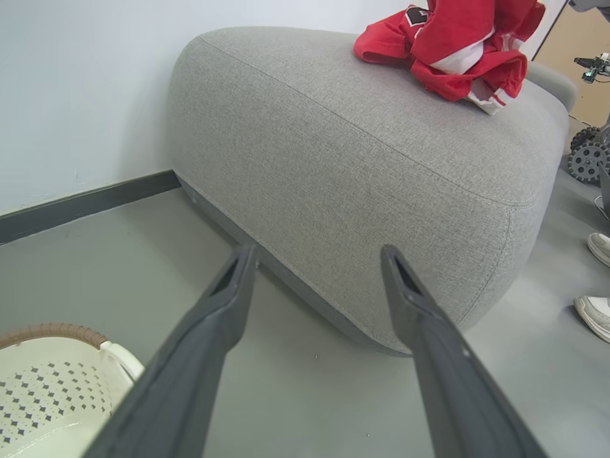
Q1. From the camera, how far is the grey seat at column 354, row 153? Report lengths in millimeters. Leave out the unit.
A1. 335

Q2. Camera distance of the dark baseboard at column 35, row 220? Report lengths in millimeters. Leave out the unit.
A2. 501

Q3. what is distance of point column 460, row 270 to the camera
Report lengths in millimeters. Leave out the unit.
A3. 306

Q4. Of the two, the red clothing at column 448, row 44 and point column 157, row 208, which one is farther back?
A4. point column 157, row 208

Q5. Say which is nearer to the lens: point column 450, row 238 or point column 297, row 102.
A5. point column 450, row 238

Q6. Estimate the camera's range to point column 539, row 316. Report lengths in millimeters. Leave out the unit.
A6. 660

